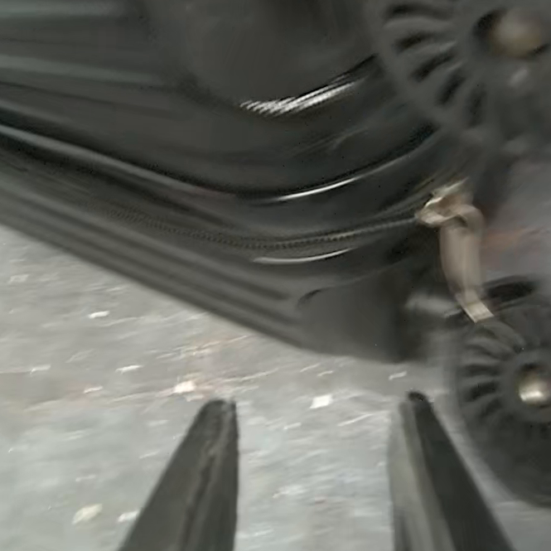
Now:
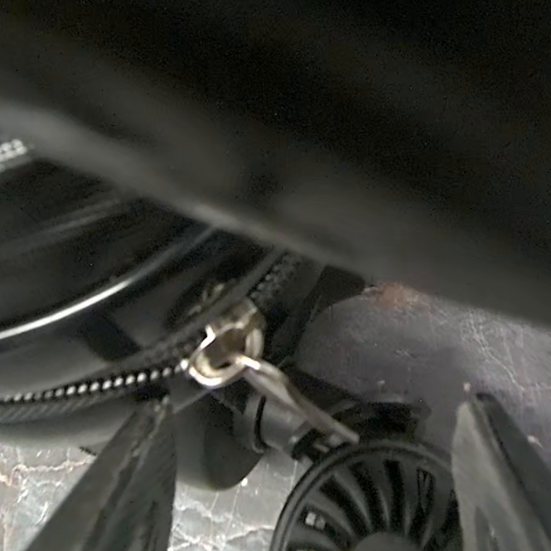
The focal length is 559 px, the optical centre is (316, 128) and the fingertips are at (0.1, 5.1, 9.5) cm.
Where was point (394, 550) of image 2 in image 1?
[533, 365]
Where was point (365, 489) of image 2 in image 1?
[512, 327]
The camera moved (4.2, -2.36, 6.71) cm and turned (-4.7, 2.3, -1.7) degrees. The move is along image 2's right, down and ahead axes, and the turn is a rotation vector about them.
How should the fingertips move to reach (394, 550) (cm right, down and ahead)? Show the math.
Match in image 1: (533, 365)
Lens distortion: small
Without the rotation = (533, 365) rotated by (4.7, -2.3, 1.7) degrees = (495, 315)
Disparity in y = 315 - 550 = -235 px
Pixels from centre = 315 - 128 = 187 px
Depth = (focal length * move down - pixels from centre * move ahead) / disparity = (559 * (-2.36) - 187 * 6.71) / (-235) = (-1319.24 - 1254.77) / (-235) = -2574.01 / (-235) = 11.0 cm
Right of the camera ≈ 1.5 cm
Down from the camera ≈ 7.8 cm
Offset = (right, down, depth) - fingertips = (1.5, 7.8, 11.0) - (0.1, 5.1, 9.5) = (1.4, 2.7, 1.5) cm
Would closing now pinch that exact spot? no
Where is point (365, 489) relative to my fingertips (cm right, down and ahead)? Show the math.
Match in image 1: (512, 327)
Lens distortion: small
Without the rotation = (512, 327) rotated by (4.7, -2.3, 1.7) degrees = (477, 280)
Disparity in y = 280 - 489 = -209 px
Pixels from centre = 280 - 128 = 152 px
Depth = (focal length * move down - pixels from centre * move ahead) / disparity = (559 * (-2.36) - 152 * 6.71) / (-209) = (-1319.24 - 1019.92) / (-209) = -2339.16 / (-209) = 11.2 cm
Right of the camera ≈ 1.0 cm
Down from the camera ≈ 6.8 cm
Offset = (right, down, depth) - fingertips = (1.0, 6.8, 11.2) - (0.1, 5.1, 9.5) = (0.9, 1.7, 1.7) cm
Would closing now pinch that exact spot? no
